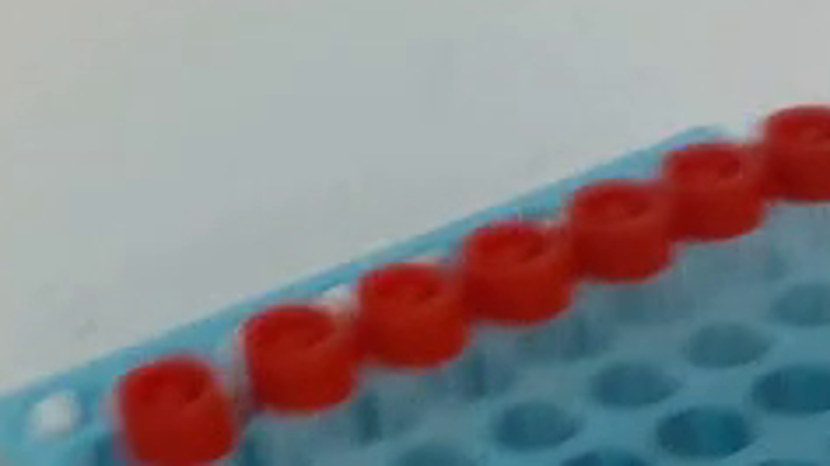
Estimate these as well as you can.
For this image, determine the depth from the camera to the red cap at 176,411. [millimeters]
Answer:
493
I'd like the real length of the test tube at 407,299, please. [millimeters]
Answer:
38
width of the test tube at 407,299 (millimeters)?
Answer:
25
